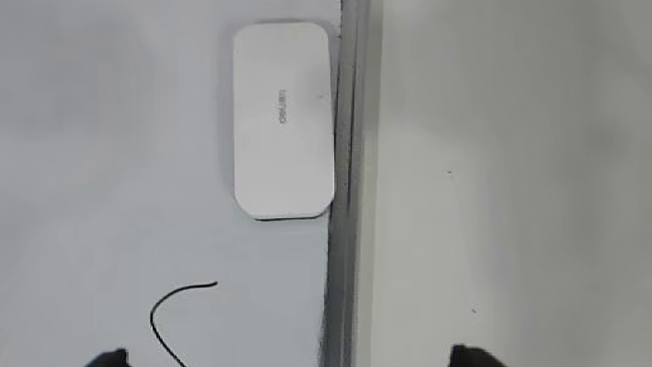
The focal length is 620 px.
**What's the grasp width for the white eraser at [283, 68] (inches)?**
approximately 2.3 inches

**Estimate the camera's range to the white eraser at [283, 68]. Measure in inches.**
approximately 15.3 inches

